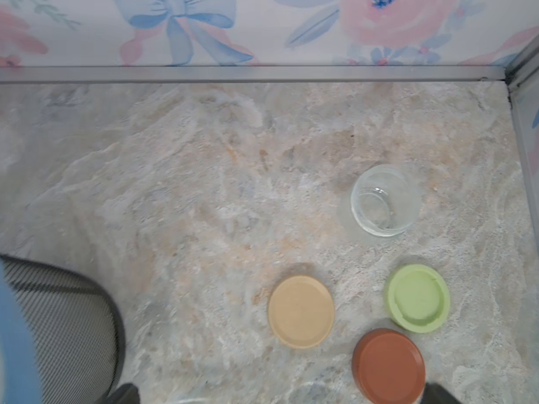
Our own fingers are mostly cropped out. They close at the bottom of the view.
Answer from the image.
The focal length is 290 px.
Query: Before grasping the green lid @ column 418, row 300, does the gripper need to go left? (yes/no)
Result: no
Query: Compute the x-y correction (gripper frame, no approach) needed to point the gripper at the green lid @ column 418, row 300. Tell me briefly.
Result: Move 16.8 cm to the right and 15.3 cm down.
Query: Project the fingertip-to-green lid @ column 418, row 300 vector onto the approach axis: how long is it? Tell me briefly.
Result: Estimated 23.9 cm.
